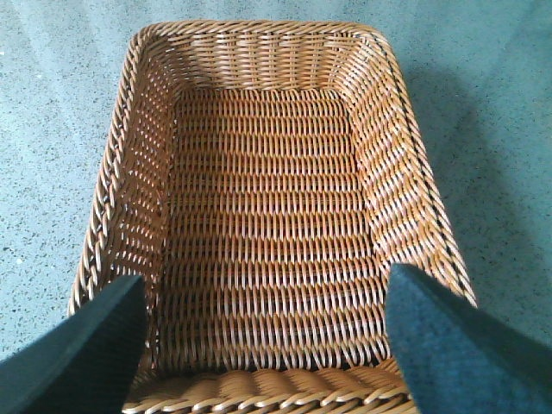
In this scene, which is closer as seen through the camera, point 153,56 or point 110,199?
point 110,199

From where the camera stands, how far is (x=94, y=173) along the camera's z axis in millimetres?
383

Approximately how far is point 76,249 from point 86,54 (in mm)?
244

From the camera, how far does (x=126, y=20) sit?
20.21 inches

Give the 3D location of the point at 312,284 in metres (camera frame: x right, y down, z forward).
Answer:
(0.027, 0.073, 0.319)

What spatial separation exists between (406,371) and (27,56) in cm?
51.6

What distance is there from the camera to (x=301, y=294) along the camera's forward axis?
1.031 feet

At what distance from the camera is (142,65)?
0.38 m

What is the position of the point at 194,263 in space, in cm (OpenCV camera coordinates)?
(-6.3, 5.8, 32.4)

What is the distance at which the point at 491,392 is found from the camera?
2.74 inches

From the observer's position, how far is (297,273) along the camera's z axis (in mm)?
323

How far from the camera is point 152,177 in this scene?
1.141 ft

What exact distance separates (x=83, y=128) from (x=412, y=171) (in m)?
0.31

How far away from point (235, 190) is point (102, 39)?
0.891 feet

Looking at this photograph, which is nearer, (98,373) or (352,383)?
(98,373)

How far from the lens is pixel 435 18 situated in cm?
54.8

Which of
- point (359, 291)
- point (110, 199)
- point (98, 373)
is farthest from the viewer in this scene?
point (359, 291)

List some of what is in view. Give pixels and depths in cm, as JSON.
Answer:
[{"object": "brown wicker basket", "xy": [130, 172], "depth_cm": 32.4}]
